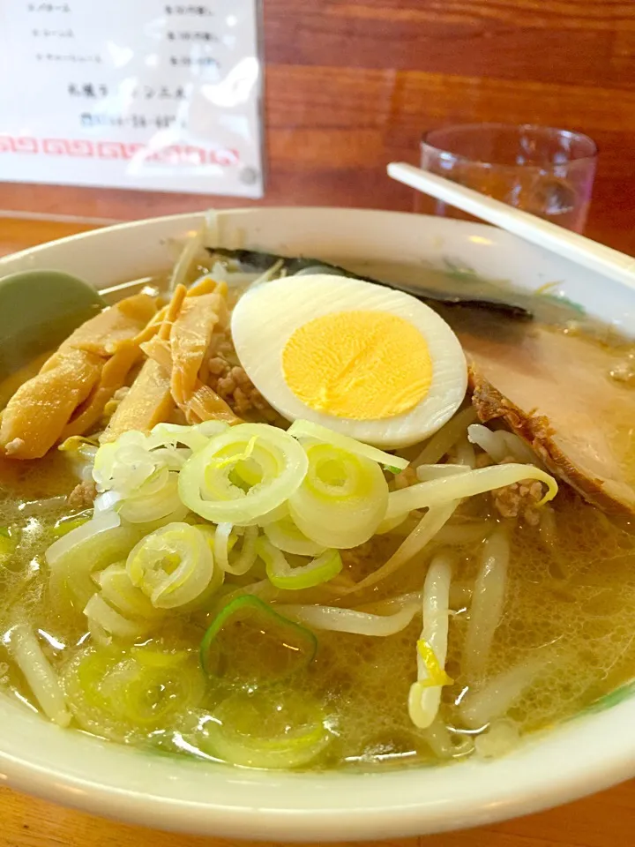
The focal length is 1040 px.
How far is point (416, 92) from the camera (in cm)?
29.1
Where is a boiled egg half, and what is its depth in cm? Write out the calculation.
Position in the image: (351, 357)
Edges: (233, 315), (462, 396)
Size in pixels = sqrt((462 - 233)**2 + (396 - 315)**2) = 243 px
True size ~ 5.4 cm
Distance from the camera = focal length * true size / size in pixels = 1040 * 5.4 / 243 = 23.1 cm
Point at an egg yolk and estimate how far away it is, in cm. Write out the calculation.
Position in the image: (358, 364)
Edges: (282, 361), (430, 368)
Size in pixels = sqrt((430 - 282)**2 + (368 - 361)**2) = 148 px
True size ~ 3.2 cm
Distance from the camera = focal length * true size / size in pixels = 1040 * 3.2 / 148 = 22.5 cm
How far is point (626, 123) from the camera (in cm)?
28.2
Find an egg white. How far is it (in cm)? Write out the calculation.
Position in the image: (326, 298)
Edges: (235, 309), (464, 395)
Size in pixels = sqrt((464 - 235)**2 + (395 - 309)**2) = 245 px
True size ~ 5.5 cm
Distance from the camera = focal length * true size / size in pixels = 1040 * 5.5 / 245 = 23.3 cm
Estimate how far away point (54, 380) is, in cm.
22.8
